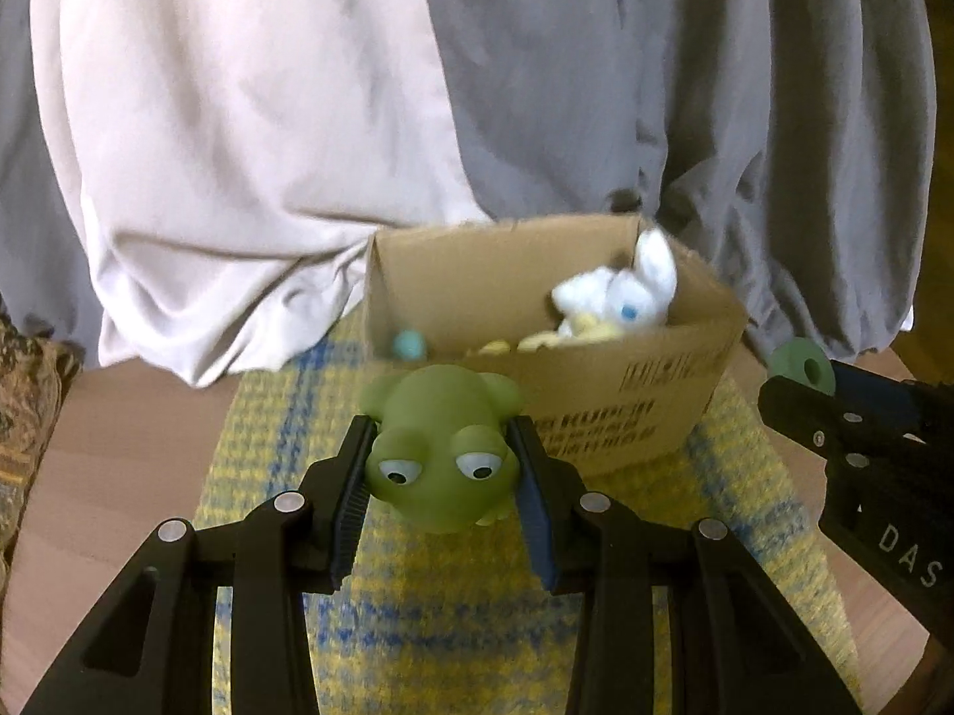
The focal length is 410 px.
Next, the distance between the green rubber frog at pixel (440, 457) and the cardboard box at pixel (644, 404).
Approximately 19.2 centimetres.
Ignore everything else; how wide is the green rubber frog?
I'd say 3.2 centimetres.
The green rubber frog is how far from the camera?
Around 8.9 centimetres.
